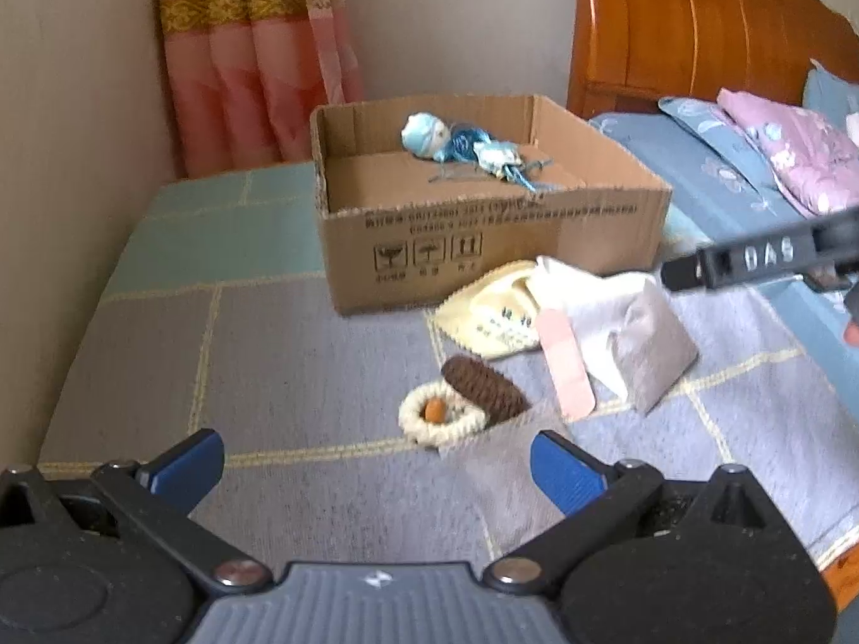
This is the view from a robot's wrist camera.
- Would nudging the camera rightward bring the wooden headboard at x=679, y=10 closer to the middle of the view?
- yes
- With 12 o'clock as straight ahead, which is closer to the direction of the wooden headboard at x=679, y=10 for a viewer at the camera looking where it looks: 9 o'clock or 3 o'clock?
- 3 o'clock
